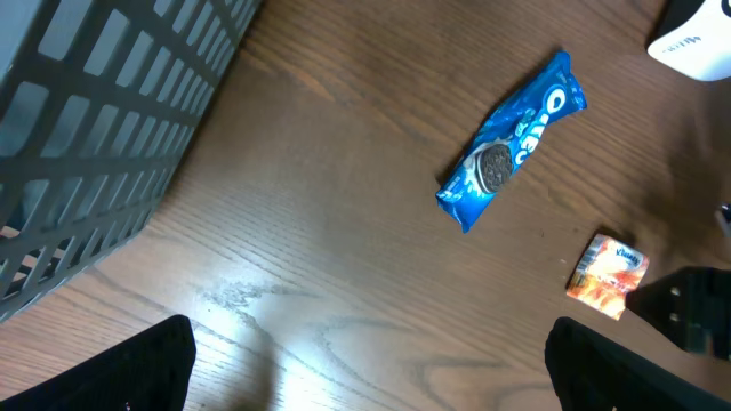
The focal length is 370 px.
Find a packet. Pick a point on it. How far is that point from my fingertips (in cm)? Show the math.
Where the fingertips would meet: at (364, 337), depth: about 9.5 cm
Packet: at (549, 98), depth: about 33.8 cm
Ahead = object depth - fingertip depth = 33.8 - 9.5 = 24.3 cm
Right of the fingertips: about 16.8 cm
Down from the fingertips: about -13.2 cm
Total distance = sqrt(ahead^2 + right^2 + down^2) = sqrt(24.3^2 + 16.8^2 + (-13.2)^2) = 32.4 cm
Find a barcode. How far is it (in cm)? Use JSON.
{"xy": [595, 246], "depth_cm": 38.6}
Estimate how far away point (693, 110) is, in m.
0.403
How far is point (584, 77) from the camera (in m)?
0.385
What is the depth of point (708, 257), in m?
0.421
